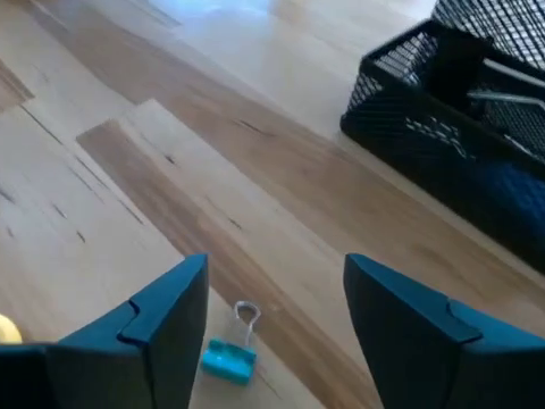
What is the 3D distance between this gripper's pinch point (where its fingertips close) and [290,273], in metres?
0.025

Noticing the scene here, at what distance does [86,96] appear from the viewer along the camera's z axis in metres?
0.181

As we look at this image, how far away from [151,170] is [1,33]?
0.150m

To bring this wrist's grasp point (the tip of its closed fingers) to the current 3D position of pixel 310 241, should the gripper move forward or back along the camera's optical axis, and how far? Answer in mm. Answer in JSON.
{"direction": "forward", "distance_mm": 33}

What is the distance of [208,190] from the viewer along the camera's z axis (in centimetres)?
15.2

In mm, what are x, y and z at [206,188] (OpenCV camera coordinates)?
(-28, -7, 153)

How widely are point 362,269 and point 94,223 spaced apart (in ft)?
0.334

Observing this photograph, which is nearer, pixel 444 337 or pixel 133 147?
pixel 444 337

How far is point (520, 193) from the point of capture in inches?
5.79

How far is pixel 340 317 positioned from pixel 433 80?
0.385 ft

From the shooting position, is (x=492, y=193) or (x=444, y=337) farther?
(x=492, y=193)

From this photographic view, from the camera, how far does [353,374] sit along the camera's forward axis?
0.115 m

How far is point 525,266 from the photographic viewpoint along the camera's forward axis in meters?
0.145

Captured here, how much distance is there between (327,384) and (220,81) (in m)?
0.154

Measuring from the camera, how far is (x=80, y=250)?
131 mm

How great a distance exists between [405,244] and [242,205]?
66 mm

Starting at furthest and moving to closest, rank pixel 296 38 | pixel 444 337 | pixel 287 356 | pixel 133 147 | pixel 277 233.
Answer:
pixel 296 38
pixel 133 147
pixel 277 233
pixel 287 356
pixel 444 337

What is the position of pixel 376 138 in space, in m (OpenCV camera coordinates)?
(0.046, -0.030, 0.168)

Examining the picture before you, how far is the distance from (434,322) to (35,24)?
0.265 m

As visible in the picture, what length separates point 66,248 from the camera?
0.429 ft

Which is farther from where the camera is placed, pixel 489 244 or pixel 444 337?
pixel 489 244

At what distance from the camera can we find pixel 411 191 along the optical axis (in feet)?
0.530

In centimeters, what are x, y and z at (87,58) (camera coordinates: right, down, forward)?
(-10.4, -8.2, 19.9)

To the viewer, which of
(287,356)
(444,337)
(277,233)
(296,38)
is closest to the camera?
(444,337)

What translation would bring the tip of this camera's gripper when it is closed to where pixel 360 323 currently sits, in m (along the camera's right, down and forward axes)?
(0.020, 0.012, -0.014)

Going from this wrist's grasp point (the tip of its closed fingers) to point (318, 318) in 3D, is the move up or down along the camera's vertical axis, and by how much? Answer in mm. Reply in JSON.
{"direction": "down", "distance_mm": 19}

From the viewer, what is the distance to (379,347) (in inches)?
3.40
